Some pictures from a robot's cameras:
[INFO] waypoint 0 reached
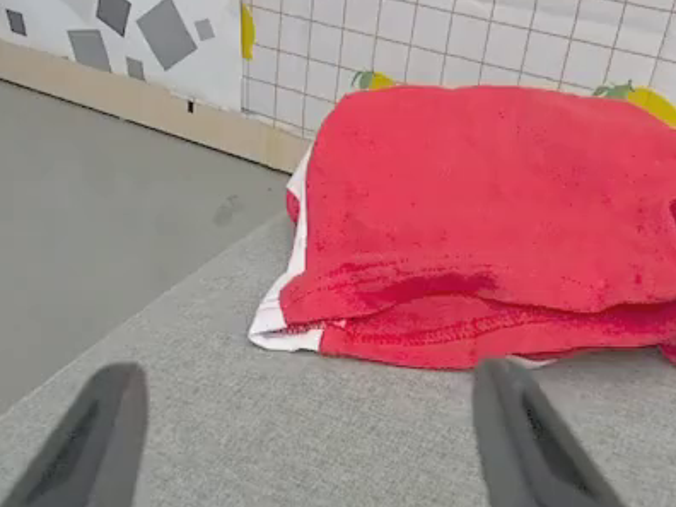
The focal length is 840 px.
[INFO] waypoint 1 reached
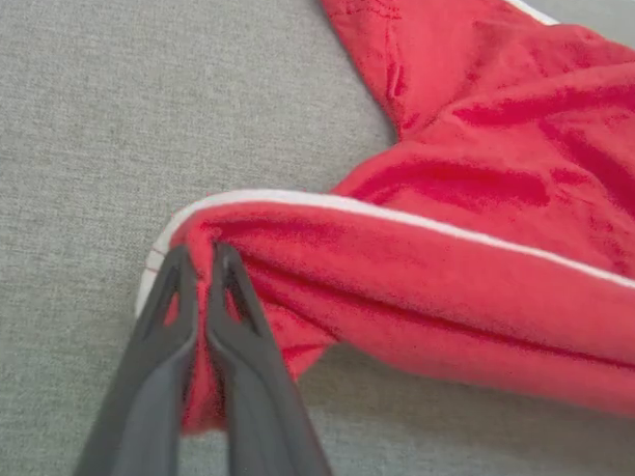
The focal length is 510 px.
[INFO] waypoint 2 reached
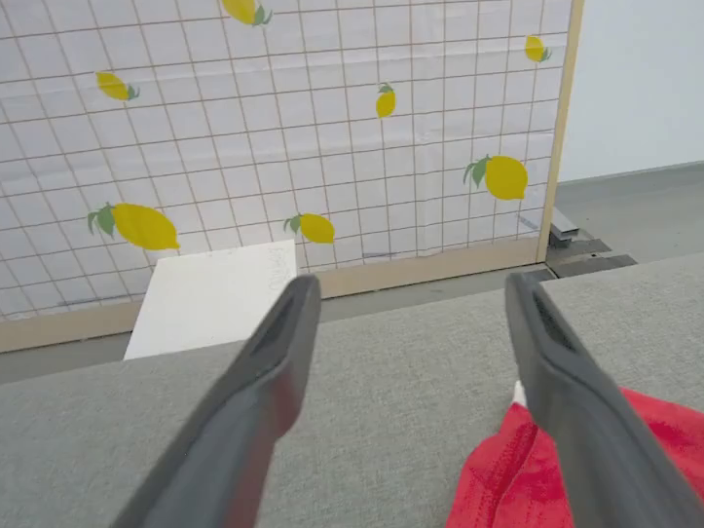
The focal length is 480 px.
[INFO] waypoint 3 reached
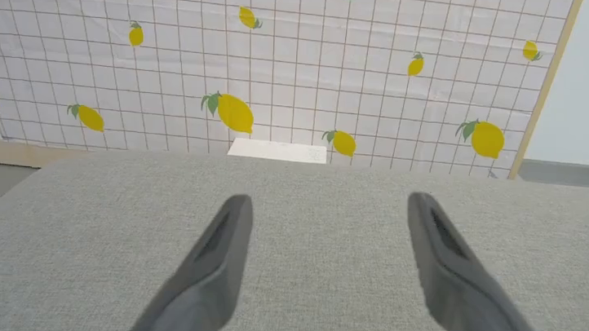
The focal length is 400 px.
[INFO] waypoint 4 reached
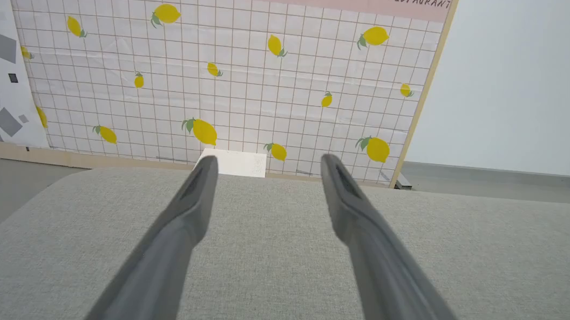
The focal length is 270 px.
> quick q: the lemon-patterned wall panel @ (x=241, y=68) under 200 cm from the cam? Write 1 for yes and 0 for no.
1
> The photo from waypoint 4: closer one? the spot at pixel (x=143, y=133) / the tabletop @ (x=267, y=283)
the tabletop @ (x=267, y=283)
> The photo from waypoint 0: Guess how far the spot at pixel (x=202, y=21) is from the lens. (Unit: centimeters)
118.7 cm
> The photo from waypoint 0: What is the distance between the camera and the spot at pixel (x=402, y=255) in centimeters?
33.1 cm
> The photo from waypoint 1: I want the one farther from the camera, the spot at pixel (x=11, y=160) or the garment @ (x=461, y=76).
the garment @ (x=461, y=76)
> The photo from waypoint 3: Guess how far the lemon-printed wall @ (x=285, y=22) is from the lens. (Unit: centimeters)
78.4 cm
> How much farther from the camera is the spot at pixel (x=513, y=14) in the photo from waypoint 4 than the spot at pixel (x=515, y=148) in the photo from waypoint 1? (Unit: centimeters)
60.6 cm
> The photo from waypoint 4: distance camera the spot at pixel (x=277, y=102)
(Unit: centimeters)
78.8 cm
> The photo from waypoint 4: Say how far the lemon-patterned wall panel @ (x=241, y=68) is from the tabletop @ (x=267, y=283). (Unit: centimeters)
62.9 cm
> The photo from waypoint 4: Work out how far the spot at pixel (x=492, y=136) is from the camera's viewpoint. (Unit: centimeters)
104.8 cm
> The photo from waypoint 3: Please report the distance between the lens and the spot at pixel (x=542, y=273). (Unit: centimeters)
27.9 cm
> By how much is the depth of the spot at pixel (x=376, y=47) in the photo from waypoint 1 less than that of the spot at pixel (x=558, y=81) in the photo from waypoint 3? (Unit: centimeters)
69.2 cm
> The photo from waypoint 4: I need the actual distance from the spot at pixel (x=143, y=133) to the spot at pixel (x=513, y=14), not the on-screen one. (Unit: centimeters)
123.2 cm
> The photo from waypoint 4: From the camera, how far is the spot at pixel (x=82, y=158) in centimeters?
85.5 cm
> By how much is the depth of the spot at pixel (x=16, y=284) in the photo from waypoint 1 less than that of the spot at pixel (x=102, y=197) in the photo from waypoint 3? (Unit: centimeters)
20.2 cm
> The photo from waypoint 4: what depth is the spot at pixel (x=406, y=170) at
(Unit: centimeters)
110.5 cm
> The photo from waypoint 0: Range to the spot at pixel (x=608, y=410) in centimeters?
29.2 cm
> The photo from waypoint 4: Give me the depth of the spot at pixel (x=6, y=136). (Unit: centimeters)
79.8 cm
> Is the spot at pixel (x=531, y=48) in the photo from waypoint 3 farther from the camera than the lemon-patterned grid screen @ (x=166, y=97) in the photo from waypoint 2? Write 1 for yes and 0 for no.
1
